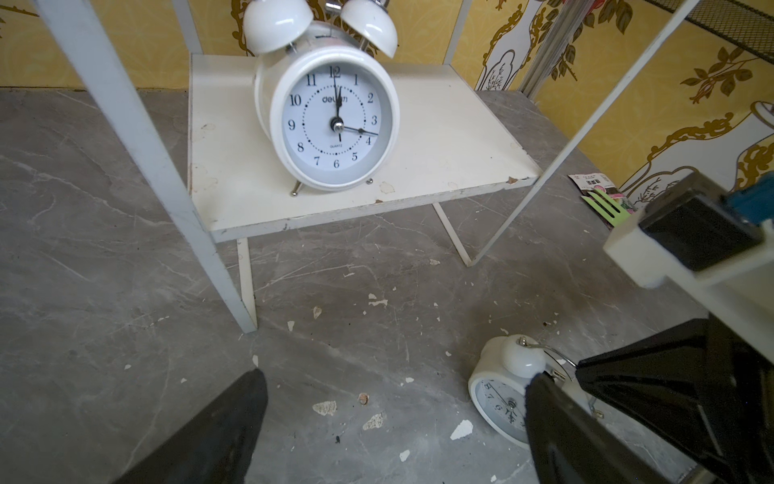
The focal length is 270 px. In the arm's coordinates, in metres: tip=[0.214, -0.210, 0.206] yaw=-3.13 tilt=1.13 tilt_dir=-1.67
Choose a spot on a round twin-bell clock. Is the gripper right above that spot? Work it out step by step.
Round twin-bell clock: at (334, 121)
Spot straight below the gripper: (342, 429)
Error right in the image: about -0.034 m
Error up in the image: about 0.121 m
Image right, in the arm's axes = (cos(yaw), sin(yaw)) = (cos(-3.13), sin(-3.13)) = (-1.000, -0.012)
Image up, in the arm's axes = (-sin(yaw), cos(yaw)) = (0.012, -1.000)
Move = error right * image right + error up * image up = -0.034 * (-1.000, -0.012) + 0.121 * (0.012, -1.000) = (0.035, -0.121) m
Goal = tip + move = (0.214, -0.210) + (0.035, -0.121) = (0.249, -0.331) m
Length of the move = sqrt(0.035^2 + (-0.121)^2) = 0.126 m
Lined up (within 0.02 m)? 0.126 >= 0.02, so no
